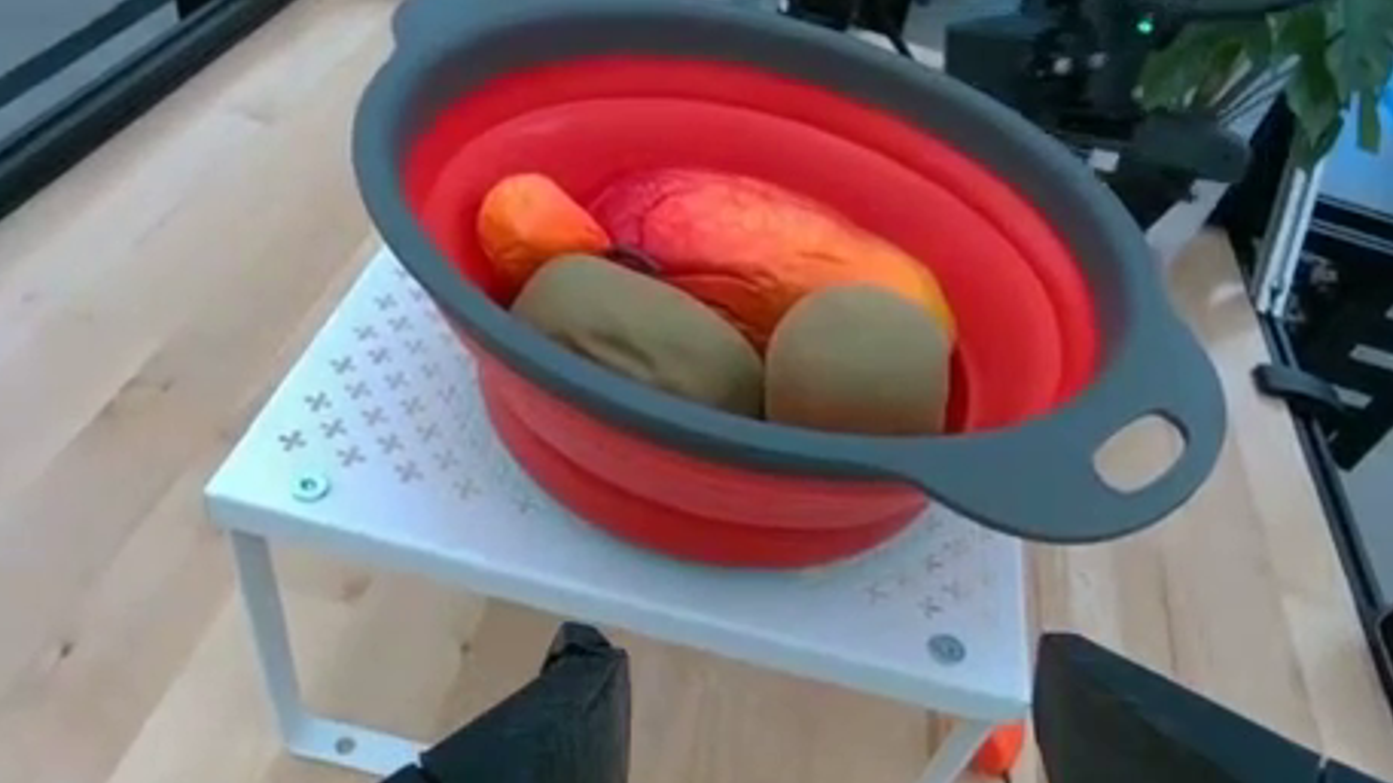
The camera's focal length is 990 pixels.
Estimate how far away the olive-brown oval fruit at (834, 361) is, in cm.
24.3
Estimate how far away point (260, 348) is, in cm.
47.2
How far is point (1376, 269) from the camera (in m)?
0.80
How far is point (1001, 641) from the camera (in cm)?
26.9
